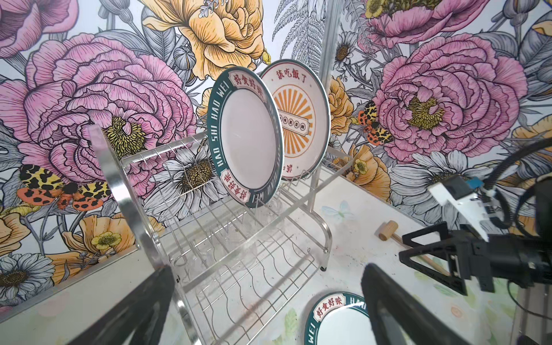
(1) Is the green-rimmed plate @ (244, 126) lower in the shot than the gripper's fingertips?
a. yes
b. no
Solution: b.
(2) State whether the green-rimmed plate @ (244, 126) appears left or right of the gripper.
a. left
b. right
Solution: a.
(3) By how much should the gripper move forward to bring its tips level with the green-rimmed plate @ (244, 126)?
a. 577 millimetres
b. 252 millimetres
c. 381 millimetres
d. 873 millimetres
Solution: b.
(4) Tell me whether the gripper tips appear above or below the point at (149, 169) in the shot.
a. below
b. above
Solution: a.
